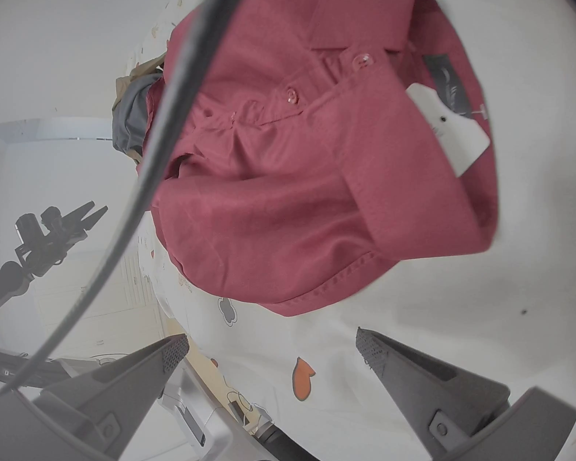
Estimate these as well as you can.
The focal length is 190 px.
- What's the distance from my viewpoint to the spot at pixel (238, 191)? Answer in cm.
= 11.8
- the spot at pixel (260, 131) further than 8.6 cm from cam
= yes
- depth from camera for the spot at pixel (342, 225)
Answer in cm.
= 9.7
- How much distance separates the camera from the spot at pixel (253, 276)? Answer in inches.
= 5.1
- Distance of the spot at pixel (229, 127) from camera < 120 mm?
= no
